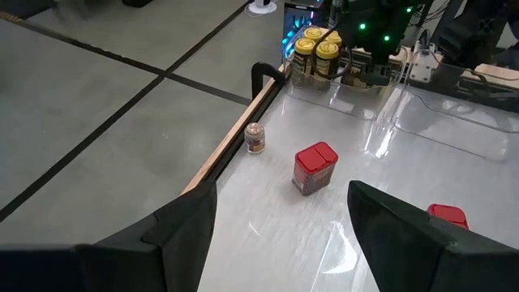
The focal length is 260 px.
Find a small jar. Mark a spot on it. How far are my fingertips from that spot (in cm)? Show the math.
Where the fingertips would meet: at (285, 194), depth: about 11.0 cm
Small jar: at (255, 130), depth: about 51.5 cm
Ahead = object depth - fingertip depth = 51.5 - 11.0 = 40.5 cm
Right of the fingertips: about -2.2 cm
Down from the fingertips: about -5.4 cm
Total distance = sqrt(ahead^2 + right^2 + down^2) = sqrt(40.5^2 + (-2.2)^2 + (-5.4)^2) = 40.9 cm
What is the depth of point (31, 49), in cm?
246.2
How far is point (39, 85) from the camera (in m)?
2.125
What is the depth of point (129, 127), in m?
1.803
